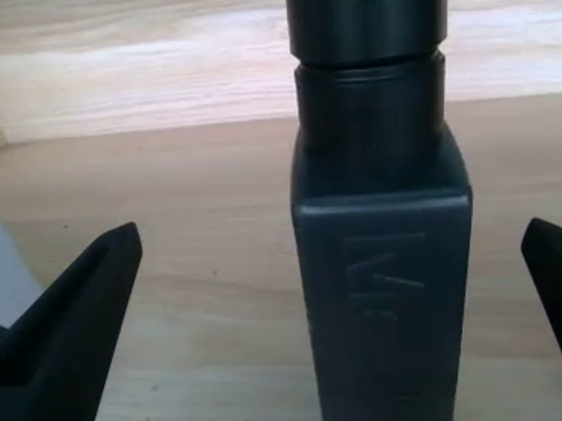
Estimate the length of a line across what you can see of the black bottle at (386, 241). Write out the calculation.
Real span ≈ 3.1 cm
Opposite edges: (296, 244), (468, 239)
Apparent span = √((468 - 296)² + (244 - 239)²) = 172 px
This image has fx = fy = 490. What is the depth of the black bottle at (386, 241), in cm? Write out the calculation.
Distance = focal length · real span / apparent span = 490 · 3.1 / 172 = 8.8 cm
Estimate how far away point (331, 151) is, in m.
0.092
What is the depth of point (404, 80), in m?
0.081
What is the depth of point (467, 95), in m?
0.392
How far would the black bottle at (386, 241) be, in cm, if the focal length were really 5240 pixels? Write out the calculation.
Distance = focal length · real span / apparent span = 5240 · 3.1 / 172 = 94.4 cm
